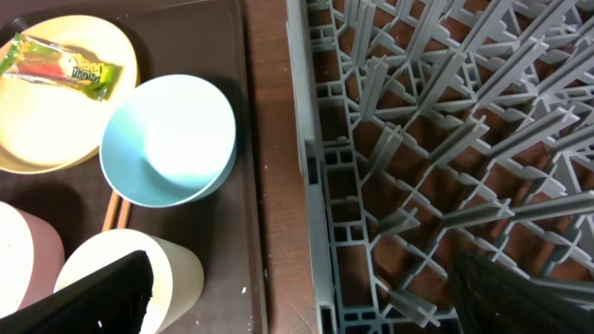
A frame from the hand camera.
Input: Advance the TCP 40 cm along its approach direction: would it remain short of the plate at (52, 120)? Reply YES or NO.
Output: NO.
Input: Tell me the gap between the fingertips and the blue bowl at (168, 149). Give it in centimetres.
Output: Approx. 23.8 cm.
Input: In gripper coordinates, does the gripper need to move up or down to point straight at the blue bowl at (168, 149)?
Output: Down.
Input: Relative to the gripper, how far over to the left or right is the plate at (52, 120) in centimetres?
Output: Left by 26.2 cm.
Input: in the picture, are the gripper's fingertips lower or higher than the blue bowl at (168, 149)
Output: Lower.
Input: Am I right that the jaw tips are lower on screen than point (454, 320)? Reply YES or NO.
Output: NO.
